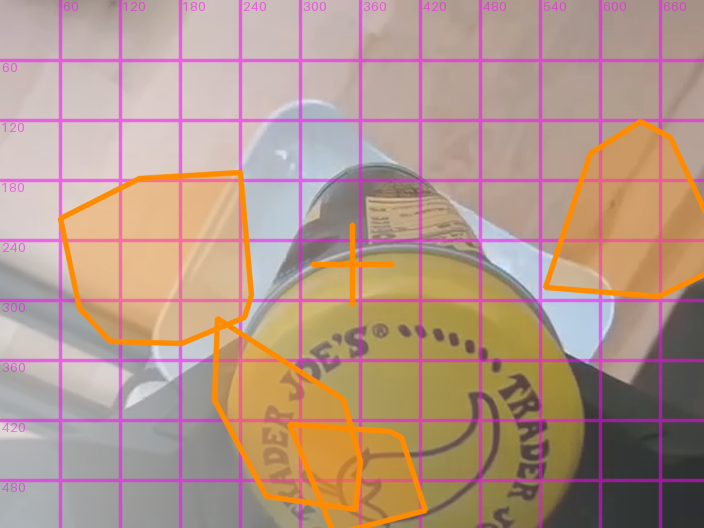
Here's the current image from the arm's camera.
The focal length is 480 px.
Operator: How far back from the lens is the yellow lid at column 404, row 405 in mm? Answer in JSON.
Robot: {"answer_mm": 61}
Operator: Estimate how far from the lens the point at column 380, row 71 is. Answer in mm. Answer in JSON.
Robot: {"answer_mm": 271}
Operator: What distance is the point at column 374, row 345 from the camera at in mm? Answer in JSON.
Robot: {"answer_mm": 59}
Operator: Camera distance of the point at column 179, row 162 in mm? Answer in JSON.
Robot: {"answer_mm": 257}
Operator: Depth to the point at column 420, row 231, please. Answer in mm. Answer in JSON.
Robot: {"answer_mm": 75}
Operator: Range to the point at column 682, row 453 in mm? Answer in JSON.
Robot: {"answer_mm": 54}
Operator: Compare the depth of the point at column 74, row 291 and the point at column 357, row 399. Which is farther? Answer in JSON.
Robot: {"answer": "point at column 74, row 291"}
